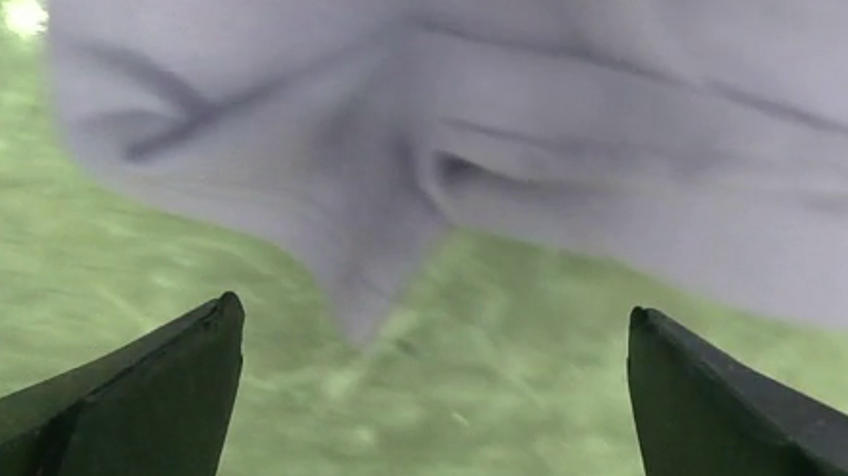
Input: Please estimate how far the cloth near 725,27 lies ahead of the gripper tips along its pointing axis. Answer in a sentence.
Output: The forward offset of the cloth near 725,27 from the gripper's fingertips along the gripper's axis is 10.8 cm.
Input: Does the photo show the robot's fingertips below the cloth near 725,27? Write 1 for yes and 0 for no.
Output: 1.
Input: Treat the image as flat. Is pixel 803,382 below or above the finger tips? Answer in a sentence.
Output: Pixel 803,382 appears below the finger tips in the image.
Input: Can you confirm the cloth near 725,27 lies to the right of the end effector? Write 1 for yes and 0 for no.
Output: 1
